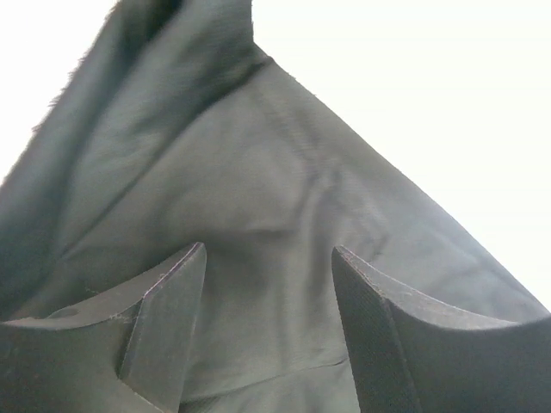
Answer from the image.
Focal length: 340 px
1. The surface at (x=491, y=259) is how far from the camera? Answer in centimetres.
It's 30.5 centimetres away.
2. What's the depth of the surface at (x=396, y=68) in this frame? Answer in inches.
Its depth is about 8.3 inches.
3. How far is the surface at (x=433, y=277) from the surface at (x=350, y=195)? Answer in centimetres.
It comes to 11.6 centimetres.
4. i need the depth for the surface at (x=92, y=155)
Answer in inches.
About 4.9 inches.
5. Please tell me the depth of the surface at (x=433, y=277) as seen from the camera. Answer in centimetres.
Looks like 26.1 centimetres.
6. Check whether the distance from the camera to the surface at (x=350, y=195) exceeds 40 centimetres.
no
